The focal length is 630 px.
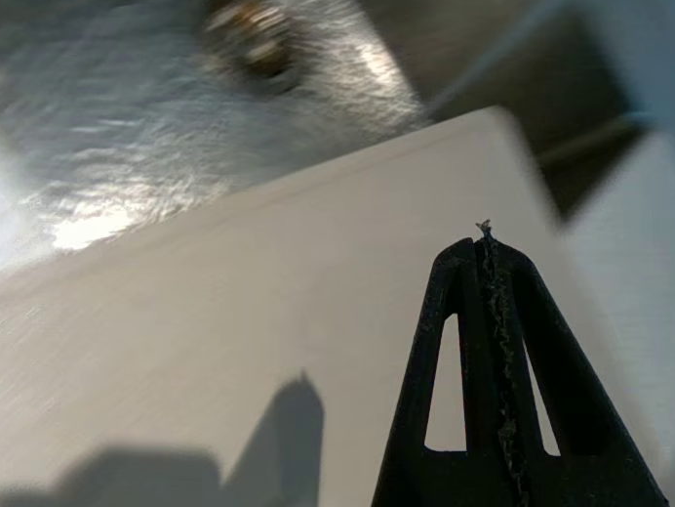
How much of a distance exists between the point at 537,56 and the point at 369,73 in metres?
0.168

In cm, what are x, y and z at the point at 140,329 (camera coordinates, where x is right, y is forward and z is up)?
(-7.3, 24.7, -2.9)

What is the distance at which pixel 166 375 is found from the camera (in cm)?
24.7

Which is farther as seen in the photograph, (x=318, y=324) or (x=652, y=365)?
(x=652, y=365)

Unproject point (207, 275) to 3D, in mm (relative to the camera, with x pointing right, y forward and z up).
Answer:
(-52, 263, -9)

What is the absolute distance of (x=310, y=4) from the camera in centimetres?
60.1

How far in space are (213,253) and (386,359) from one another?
9.2cm

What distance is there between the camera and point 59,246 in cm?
24.2

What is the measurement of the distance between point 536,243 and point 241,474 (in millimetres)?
208

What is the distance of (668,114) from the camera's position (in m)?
0.468

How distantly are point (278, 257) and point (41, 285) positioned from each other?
3.55 inches

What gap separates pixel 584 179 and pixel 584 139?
9.5 cm

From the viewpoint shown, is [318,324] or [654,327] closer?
[318,324]

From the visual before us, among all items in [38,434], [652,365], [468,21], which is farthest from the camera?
[468,21]

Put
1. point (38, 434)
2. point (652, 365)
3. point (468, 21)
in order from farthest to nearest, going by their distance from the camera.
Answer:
point (468, 21), point (652, 365), point (38, 434)

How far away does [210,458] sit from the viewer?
9.74 inches

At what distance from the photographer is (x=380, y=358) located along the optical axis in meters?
0.292

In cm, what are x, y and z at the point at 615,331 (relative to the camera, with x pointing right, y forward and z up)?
(17.4, 37.4, -4.9)

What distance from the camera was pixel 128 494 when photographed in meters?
0.232

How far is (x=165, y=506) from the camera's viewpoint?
236 mm

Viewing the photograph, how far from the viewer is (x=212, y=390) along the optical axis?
0.254 meters

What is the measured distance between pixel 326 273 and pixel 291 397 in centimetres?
5.7

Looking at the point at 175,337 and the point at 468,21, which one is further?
the point at 468,21
